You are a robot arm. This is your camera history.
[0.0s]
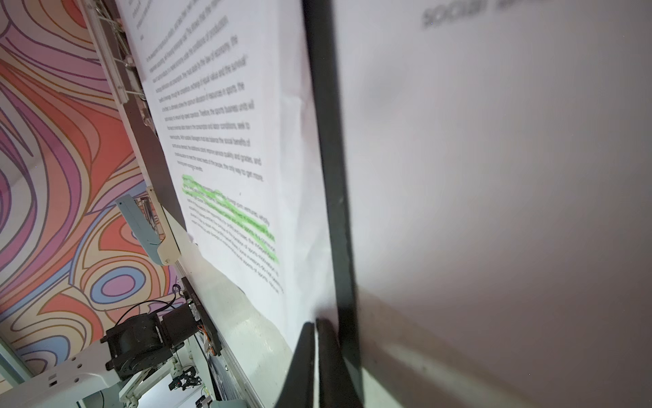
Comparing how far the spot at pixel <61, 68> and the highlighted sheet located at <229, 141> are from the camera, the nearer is the highlighted sheet located at <229, 141>.
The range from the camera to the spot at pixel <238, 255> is 14.8 cm.
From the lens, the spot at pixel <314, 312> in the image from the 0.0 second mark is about 9.7 cm away.
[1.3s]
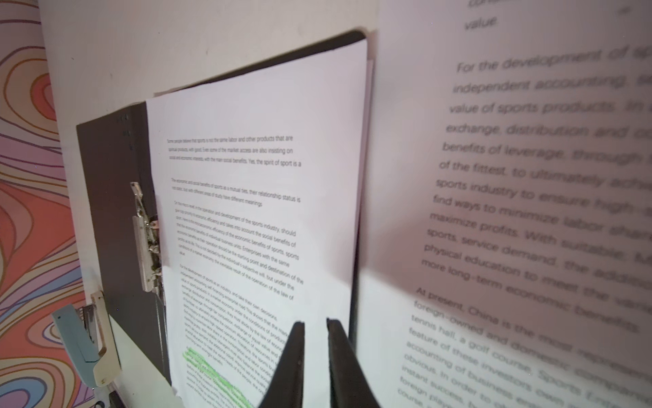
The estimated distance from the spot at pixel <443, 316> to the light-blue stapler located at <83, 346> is 57.9 cm.
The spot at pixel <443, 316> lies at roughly 9.5 cm from the camera.
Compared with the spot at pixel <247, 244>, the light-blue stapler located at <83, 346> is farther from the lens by 23.8 cm.
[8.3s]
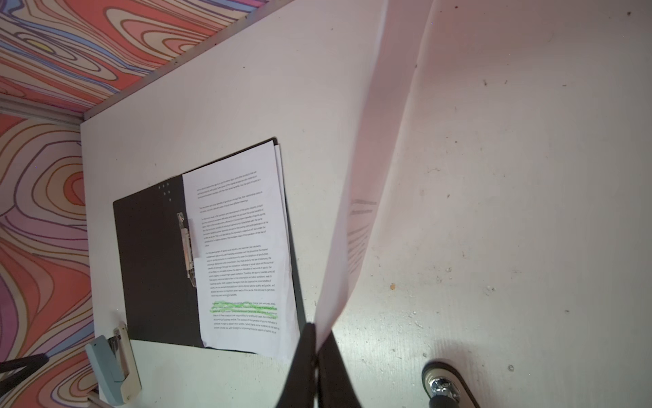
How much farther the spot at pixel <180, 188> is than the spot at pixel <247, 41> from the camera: 7.3 cm.
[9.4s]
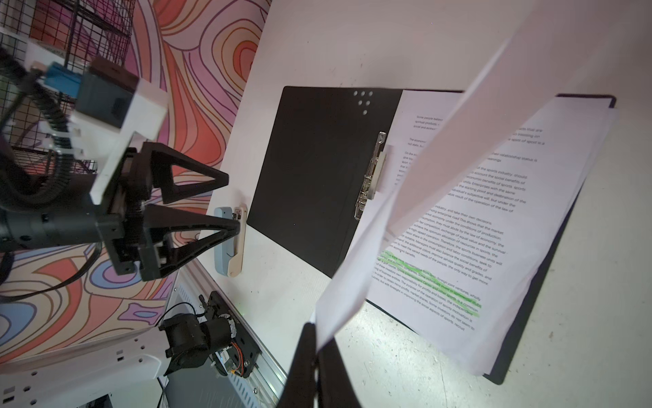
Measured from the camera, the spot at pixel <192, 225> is 19.6 cm away.
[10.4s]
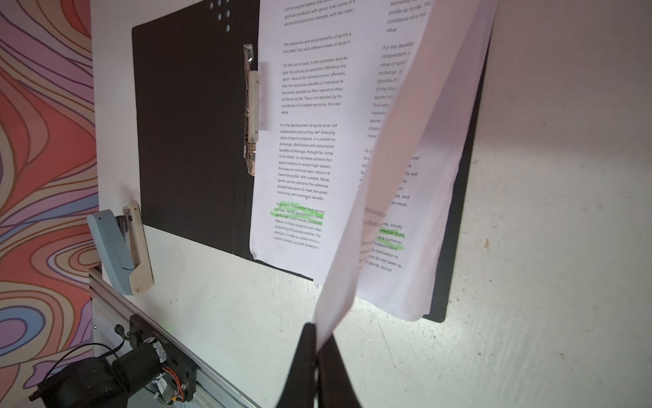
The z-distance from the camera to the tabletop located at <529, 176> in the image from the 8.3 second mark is 21.8 cm.
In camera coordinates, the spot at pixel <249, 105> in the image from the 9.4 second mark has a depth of 58.7 cm.
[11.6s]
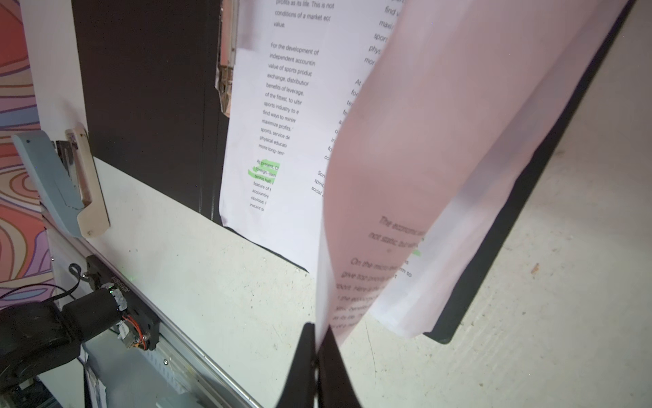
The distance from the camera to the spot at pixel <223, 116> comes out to 20.9 cm.
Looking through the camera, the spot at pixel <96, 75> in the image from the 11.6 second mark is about 28.7 cm away.
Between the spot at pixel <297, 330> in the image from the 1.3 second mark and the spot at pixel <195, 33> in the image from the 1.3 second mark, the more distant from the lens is the spot at pixel <195, 33> in the image from the 1.3 second mark.
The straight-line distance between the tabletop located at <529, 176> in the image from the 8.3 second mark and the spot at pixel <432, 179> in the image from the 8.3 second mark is 8.3 cm.
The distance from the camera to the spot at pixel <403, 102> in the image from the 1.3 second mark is 9.3 cm.
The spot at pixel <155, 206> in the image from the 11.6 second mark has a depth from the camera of 29.4 cm.
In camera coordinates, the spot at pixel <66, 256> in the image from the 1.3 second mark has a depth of 54.1 cm.
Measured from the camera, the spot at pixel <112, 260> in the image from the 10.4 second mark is 38.0 cm away.
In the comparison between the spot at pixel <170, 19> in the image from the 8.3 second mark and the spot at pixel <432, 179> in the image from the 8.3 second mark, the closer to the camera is the spot at pixel <432, 179> in the image from the 8.3 second mark.
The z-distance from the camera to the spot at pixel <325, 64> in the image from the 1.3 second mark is 10.9 cm.
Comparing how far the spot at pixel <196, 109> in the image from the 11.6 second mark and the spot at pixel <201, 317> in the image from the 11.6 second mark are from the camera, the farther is the spot at pixel <201, 317> in the image from the 11.6 second mark.
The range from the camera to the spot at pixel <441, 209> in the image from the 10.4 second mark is 19.1 cm.
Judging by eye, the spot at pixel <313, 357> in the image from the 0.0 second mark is 7.4 cm from the camera.
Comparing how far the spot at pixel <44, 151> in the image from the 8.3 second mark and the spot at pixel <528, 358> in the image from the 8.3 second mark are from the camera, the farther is the spot at pixel <44, 151> in the image from the 8.3 second mark.
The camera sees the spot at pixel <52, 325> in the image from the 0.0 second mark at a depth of 57.5 cm.
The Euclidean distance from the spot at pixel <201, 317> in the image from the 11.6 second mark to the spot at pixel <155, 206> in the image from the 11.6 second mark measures 15.1 cm.
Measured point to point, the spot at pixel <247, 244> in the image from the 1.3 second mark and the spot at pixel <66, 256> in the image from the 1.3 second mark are 66.8 cm apart.
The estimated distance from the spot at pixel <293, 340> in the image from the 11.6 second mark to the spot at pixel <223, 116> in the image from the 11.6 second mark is 21.7 cm.
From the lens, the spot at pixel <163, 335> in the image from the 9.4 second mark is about 40.1 cm away.
